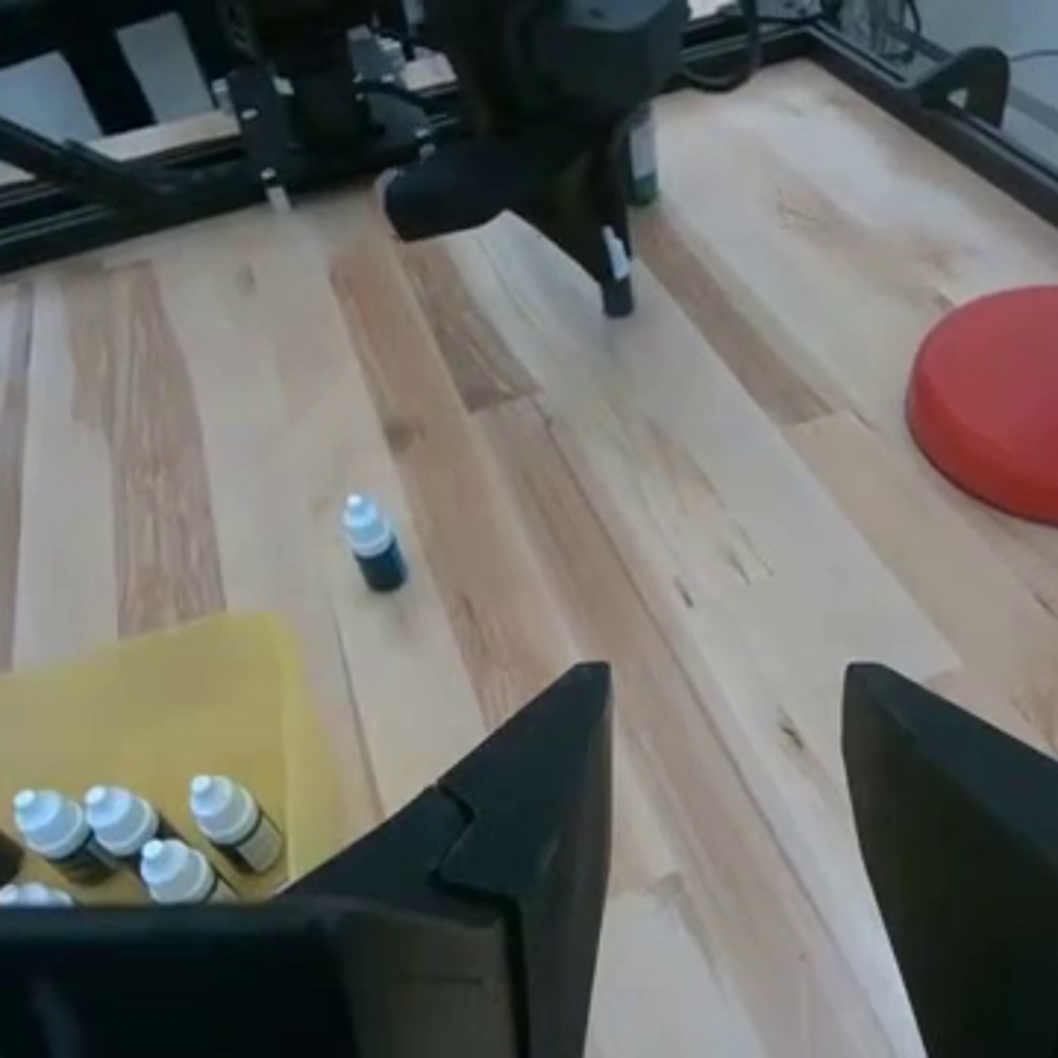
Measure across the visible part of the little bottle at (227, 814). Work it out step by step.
Real span ≈ 3.9 cm
Opposite edges: (196, 776), (269, 864)
Span in the image = √((269 - 196)² + (864 - 776)²) = 114 px
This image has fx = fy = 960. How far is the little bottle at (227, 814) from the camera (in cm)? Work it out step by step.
Distance = focal length × real span / span in the image = 960 × 3.9 / 114 = 32.8 cm
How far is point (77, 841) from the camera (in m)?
0.309
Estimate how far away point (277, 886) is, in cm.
32.4
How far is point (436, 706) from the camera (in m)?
0.370
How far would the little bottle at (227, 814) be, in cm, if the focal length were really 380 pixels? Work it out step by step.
Distance = focal length × real span / span in the image = 380 × 3.9 / 114 = 13.0 cm
